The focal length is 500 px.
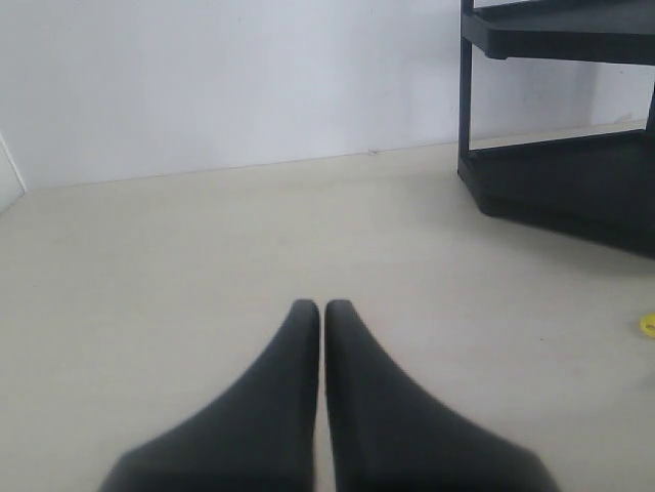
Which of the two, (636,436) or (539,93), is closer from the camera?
(636,436)

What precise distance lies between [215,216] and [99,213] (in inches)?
6.47

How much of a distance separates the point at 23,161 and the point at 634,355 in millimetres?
753

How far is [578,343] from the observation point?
36.0 cm

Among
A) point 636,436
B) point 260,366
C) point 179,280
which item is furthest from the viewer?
point 179,280

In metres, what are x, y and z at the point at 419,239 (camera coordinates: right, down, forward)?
(0.093, 0.016, 0.501)

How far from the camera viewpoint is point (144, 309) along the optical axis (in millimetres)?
465

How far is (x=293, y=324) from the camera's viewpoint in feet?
0.327

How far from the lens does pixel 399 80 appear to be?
0.647 m

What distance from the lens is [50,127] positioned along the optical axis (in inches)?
26.96

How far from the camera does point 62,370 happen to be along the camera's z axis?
412 millimetres

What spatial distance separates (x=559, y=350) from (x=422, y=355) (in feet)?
0.312

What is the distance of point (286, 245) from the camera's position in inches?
20.64

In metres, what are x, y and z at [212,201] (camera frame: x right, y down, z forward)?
(-0.143, -0.028, 0.635)

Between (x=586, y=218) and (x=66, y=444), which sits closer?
(x=66, y=444)

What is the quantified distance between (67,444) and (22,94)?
49.4 cm

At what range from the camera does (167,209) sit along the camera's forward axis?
0.632m

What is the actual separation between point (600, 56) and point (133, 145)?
57.0 centimetres

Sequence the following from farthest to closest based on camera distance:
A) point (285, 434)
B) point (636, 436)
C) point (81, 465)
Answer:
point (81, 465) → point (636, 436) → point (285, 434)

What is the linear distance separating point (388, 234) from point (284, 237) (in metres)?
0.111

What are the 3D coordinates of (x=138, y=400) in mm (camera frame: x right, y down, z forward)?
(-138, 130, 375)

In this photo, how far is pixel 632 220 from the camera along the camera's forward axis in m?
0.435

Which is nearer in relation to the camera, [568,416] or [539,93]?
[568,416]
